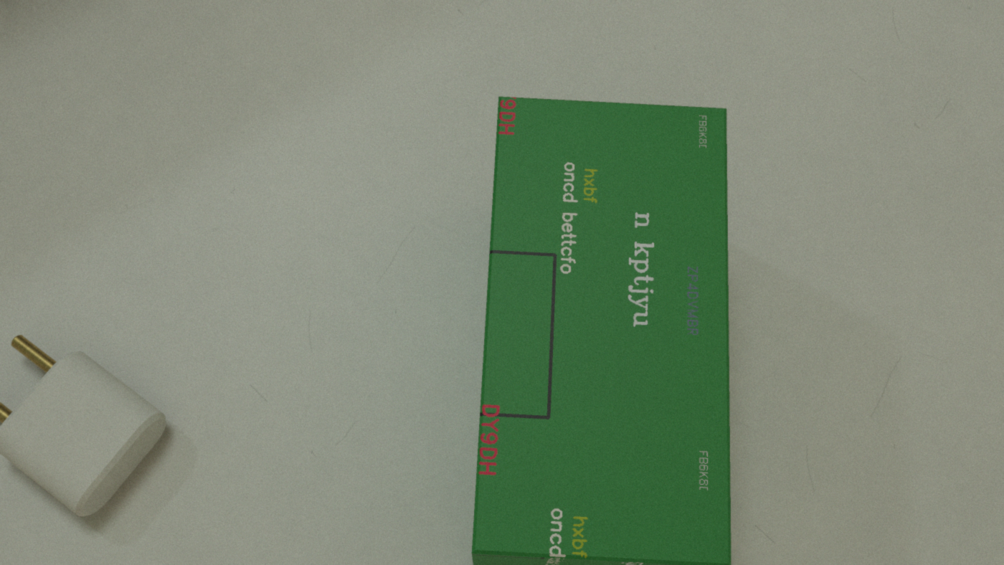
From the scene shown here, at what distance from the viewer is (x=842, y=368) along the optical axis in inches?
14.29

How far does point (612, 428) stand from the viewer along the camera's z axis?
0.278m

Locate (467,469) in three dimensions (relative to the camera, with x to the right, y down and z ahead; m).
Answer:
(-0.010, 0.057, 0.352)

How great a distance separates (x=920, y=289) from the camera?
372 millimetres

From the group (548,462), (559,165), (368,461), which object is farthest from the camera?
(368,461)

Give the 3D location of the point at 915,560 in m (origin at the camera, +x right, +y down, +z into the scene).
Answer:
(0.123, 0.082, 0.345)

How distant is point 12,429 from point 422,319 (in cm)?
12.4

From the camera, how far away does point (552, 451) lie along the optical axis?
0.276m

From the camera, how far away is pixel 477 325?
36.6cm

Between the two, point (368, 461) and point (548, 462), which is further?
point (368, 461)

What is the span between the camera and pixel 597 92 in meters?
0.392

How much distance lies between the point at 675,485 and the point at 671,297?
46mm

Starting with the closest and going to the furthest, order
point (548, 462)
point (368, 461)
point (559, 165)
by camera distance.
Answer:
1. point (548, 462)
2. point (559, 165)
3. point (368, 461)

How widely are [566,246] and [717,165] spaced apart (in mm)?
45

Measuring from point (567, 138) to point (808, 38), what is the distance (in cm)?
14.0

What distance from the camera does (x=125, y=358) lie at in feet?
1.185

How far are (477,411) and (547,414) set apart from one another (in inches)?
3.19

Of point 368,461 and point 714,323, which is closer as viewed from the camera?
point 714,323

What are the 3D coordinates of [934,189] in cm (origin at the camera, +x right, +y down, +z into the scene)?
(14.2, -3.1, 38.3)

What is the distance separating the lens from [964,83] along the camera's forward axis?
39.5cm

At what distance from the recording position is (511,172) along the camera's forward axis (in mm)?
299

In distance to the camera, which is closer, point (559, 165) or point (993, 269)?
point (559, 165)

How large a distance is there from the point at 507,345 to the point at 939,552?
0.514 feet
